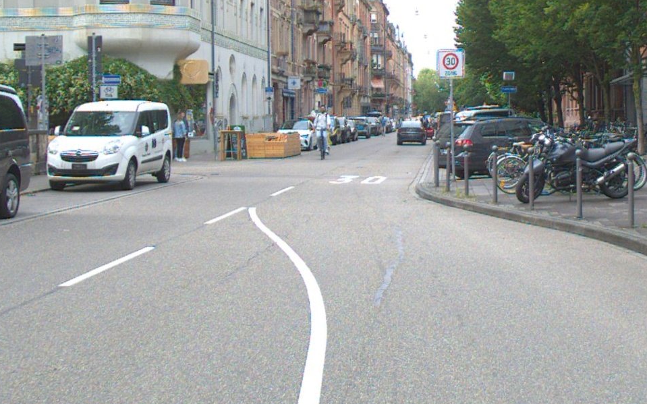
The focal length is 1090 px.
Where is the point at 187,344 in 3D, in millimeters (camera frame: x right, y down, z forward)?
(-949, 946, 7829)

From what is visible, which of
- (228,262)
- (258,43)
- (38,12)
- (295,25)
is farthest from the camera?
(295,25)

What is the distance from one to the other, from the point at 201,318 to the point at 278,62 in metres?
58.8

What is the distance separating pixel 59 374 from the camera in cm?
697

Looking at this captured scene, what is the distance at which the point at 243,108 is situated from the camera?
2251 inches

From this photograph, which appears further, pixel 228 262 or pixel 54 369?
pixel 228 262

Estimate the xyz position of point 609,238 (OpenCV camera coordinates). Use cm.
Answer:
(369, 46, 1387)

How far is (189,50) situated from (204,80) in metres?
1.25

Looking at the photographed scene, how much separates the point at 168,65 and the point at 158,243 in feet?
93.3

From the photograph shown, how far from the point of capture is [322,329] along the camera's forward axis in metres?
8.33

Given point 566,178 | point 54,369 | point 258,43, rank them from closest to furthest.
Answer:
point 54,369 → point 566,178 → point 258,43

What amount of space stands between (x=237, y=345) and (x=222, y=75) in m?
44.0

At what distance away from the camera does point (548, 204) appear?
17885mm

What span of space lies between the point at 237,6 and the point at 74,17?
1466 cm

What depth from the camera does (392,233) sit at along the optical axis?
14925mm

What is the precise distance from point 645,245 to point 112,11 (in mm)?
30514

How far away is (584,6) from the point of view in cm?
3275

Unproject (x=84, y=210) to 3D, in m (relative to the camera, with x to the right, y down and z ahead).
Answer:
(-4.12, 0.12, 19.32)

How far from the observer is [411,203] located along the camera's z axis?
20346 millimetres

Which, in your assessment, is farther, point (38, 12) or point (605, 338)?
point (38, 12)

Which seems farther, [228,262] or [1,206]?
[1,206]

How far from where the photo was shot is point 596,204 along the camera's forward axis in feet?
56.7

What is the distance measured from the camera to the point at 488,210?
1793 centimetres
